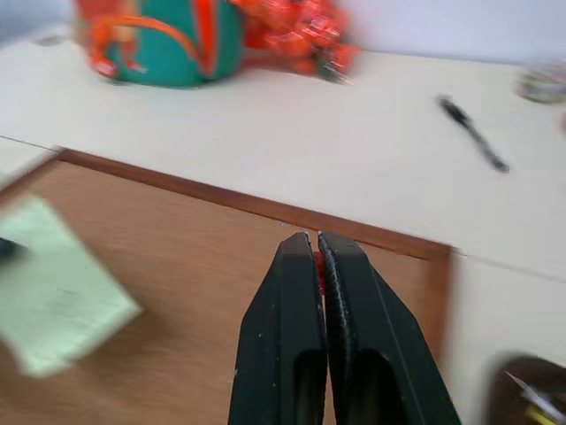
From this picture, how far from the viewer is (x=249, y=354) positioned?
0.061 meters

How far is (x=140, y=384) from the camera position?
0.187 meters

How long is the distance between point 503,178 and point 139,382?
0.332 m

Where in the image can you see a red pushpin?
(318, 260)

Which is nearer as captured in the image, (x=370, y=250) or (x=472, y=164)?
(x=370, y=250)

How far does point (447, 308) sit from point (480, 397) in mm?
47

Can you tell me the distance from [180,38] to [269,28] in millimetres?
112

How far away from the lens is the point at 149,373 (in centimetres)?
19.1

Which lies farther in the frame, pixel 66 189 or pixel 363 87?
pixel 363 87

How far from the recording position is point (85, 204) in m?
0.296

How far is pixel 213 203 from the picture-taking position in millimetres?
289

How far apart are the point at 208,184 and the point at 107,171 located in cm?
10.4

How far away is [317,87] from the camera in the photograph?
464 millimetres

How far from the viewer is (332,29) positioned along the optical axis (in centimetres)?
43.6

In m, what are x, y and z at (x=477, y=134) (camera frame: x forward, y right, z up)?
(0.363, 0.209, 0.083)

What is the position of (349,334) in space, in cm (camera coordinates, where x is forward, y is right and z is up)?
(6.2, 1.3, -2.2)

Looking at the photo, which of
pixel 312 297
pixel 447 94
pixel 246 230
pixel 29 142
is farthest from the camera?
pixel 447 94

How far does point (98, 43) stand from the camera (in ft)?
1.521
